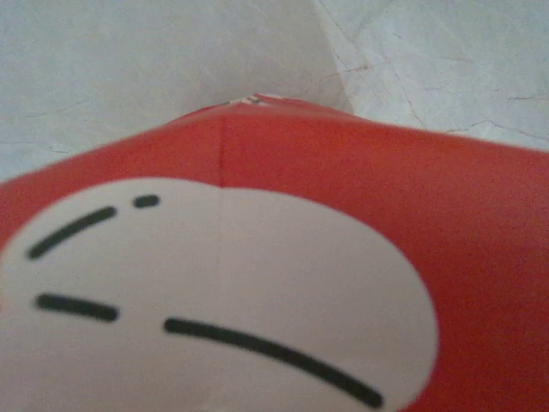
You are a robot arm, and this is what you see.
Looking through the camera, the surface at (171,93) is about 20 centimeters away.
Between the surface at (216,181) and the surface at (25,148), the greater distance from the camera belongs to the surface at (25,148).
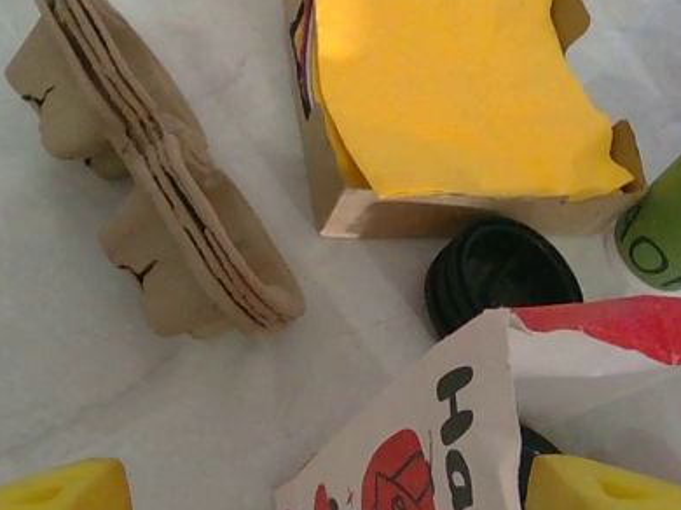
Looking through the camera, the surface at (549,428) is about 28 centimeters away.
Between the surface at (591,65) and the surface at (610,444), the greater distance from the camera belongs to the surface at (591,65).
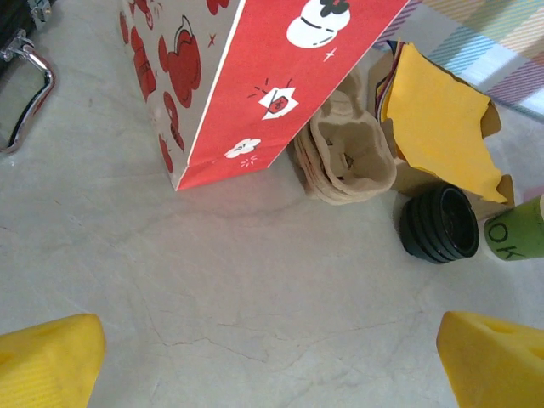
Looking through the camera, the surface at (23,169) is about 28 centimeters away.
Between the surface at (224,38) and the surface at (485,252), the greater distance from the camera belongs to the surface at (485,252).
